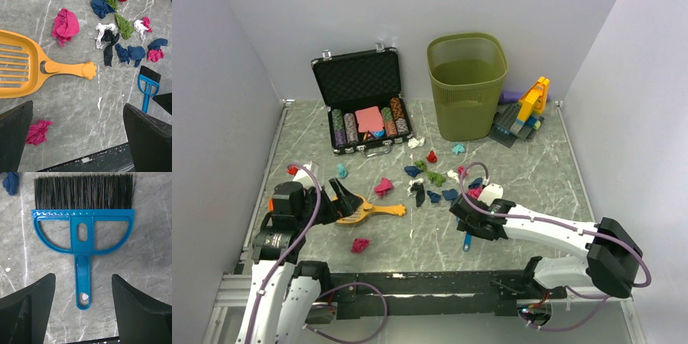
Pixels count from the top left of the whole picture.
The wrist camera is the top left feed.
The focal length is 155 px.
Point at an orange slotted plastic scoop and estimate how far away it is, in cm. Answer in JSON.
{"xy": [0, 62], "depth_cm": 25.6}
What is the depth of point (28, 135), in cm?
26.5
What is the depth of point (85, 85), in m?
0.355
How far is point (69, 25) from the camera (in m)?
0.288
